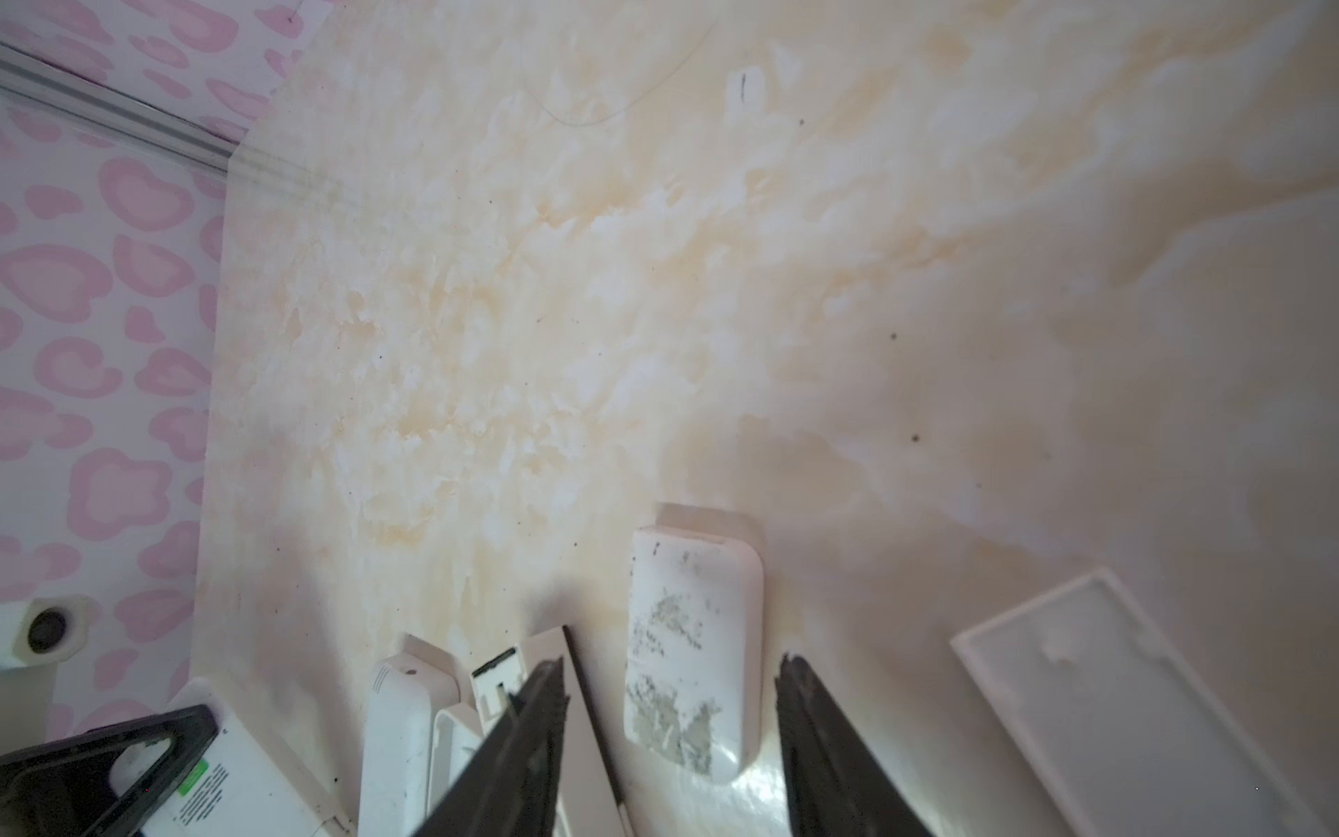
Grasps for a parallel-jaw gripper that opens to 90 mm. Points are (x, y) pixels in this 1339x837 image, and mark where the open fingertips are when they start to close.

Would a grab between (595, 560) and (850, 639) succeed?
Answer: Yes

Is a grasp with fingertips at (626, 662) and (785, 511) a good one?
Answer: No

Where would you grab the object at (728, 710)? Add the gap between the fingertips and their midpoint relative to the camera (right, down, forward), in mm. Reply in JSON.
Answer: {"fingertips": [[617, 616], [803, 672]], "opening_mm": 58, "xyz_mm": [9, 56, 127]}

